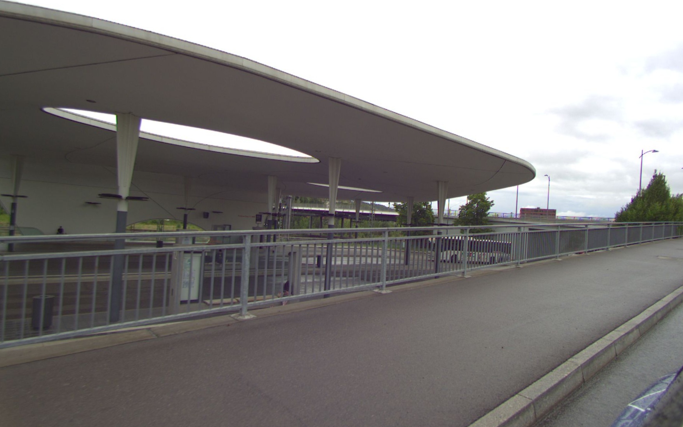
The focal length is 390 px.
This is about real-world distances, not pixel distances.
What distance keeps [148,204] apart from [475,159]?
117 ft

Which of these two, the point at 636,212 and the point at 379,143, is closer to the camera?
the point at 379,143

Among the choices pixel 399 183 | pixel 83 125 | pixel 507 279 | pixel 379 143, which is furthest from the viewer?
pixel 399 183

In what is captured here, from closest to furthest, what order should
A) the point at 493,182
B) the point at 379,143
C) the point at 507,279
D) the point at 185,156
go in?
the point at 507,279, the point at 379,143, the point at 185,156, the point at 493,182

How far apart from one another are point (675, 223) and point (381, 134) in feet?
63.6

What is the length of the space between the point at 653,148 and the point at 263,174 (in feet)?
144

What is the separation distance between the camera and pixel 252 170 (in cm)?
2698

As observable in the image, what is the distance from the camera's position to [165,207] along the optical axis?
42900 mm

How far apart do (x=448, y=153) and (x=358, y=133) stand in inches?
220

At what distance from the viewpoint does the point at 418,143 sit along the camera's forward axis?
16726 millimetres

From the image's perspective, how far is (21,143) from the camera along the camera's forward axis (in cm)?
2071

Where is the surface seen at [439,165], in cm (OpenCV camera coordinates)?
(510, -239, 2018)

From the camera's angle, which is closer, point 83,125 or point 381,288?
point 83,125

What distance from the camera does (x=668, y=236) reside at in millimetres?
21218

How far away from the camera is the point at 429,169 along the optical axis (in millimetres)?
21272

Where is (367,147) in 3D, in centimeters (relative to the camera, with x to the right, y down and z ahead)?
(113, -274, 1663)

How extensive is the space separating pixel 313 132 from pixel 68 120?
38.4ft

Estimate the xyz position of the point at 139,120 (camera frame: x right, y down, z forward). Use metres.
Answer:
(-6.94, -3.09, 13.04)

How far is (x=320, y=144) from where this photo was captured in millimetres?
16061

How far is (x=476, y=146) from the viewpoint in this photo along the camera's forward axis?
18.1m

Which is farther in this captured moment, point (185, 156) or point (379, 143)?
point (185, 156)

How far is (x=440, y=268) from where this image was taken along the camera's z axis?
7228mm

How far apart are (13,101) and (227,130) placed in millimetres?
6842
